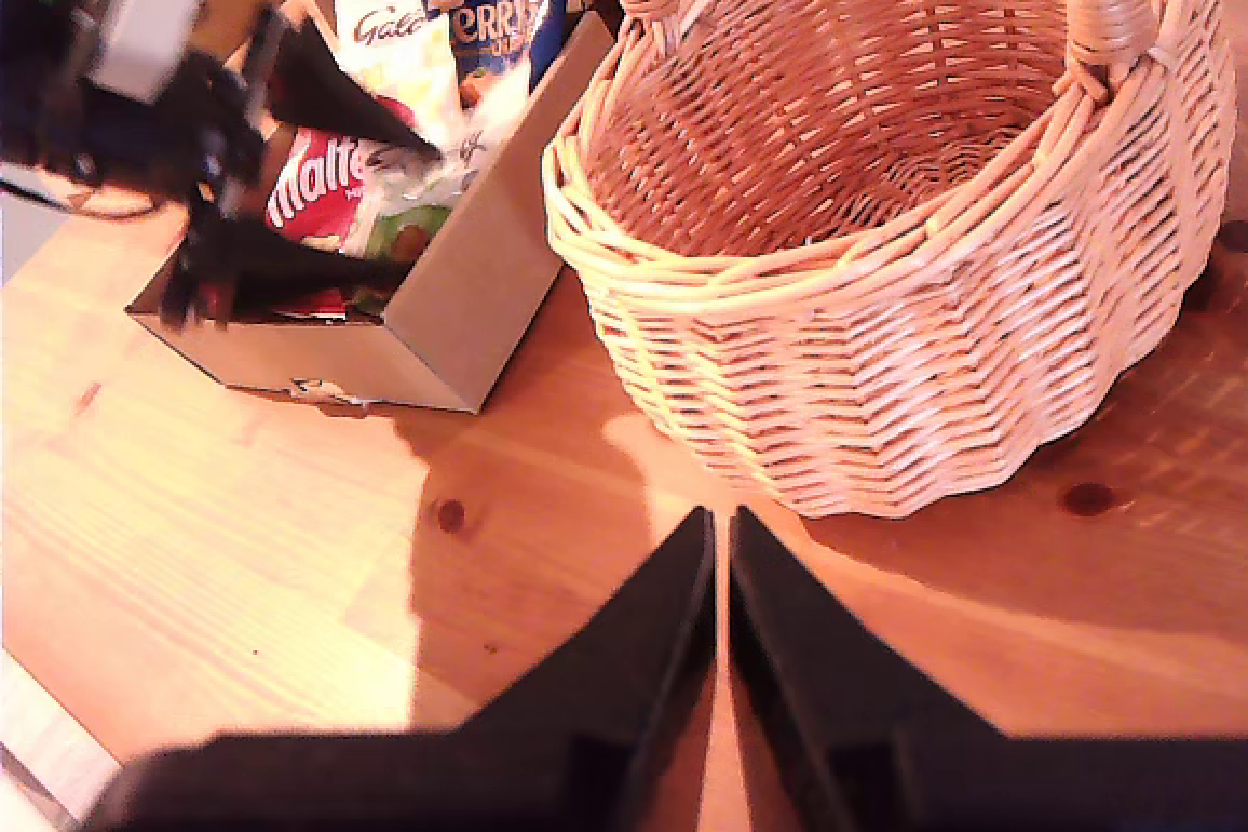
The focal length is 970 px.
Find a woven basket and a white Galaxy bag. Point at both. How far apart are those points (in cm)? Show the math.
Woven basket: at (931, 329), depth ~ 24.3 cm
White Galaxy bag: at (389, 35), depth ~ 54.0 cm
Difference in the image plane ~ 28.2 cm
Depth difference = 54.0 - 24.3 = 29.7 cm
Straight-line distance = sqrt(difference in the image plane**2 + depth difference**2) = sqrt(28.2**2 + 29.7**2) = 41.0 cm
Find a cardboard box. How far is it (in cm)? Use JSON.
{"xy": [465, 284], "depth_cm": 43.2}
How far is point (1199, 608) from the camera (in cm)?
26.4
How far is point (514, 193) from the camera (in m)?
0.456
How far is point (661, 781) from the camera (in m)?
0.085
